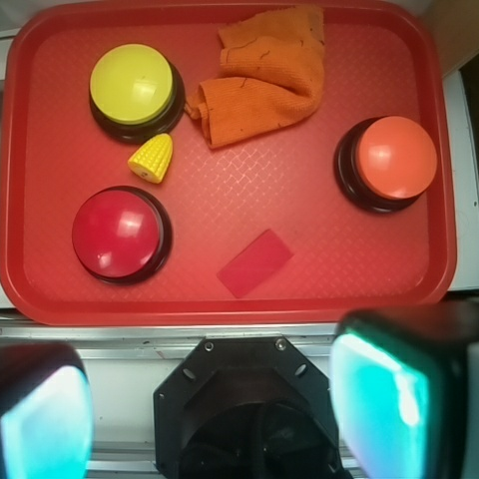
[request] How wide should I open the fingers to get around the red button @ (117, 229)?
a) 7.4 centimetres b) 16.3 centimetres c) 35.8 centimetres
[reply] a
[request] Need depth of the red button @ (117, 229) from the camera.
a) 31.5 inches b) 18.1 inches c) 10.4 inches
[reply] c
